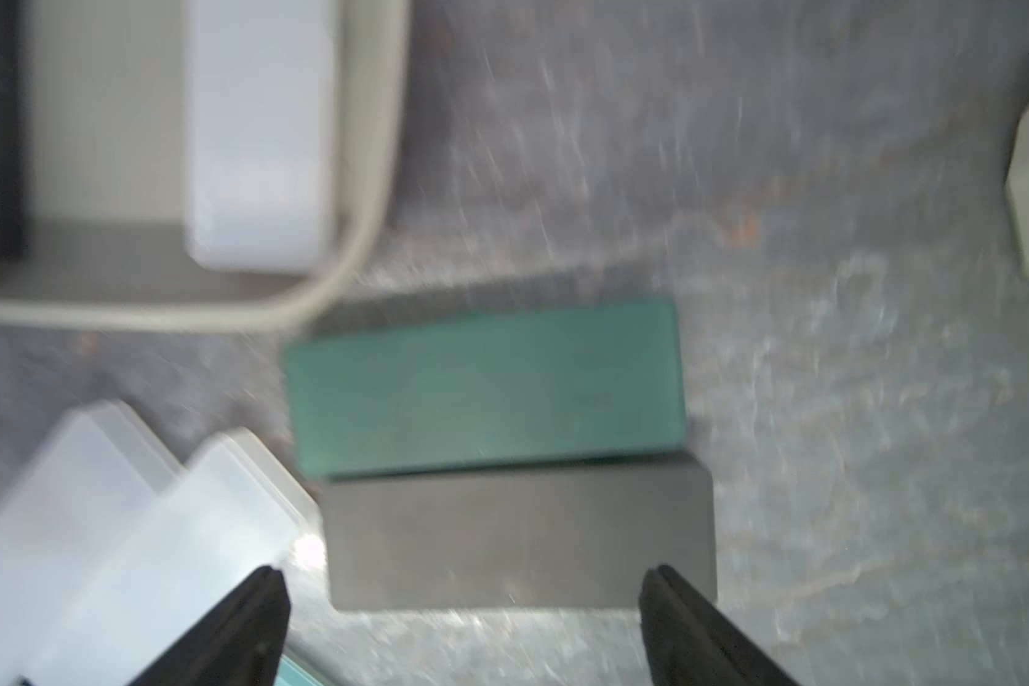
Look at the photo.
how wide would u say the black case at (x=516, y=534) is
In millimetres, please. About 65 millimetres
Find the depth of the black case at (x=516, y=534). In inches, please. About 7.9 inches
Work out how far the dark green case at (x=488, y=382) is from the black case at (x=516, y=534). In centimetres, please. About 7.0 centimetres
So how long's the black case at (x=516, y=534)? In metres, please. About 0.187 metres
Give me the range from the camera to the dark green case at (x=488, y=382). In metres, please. About 0.195 metres
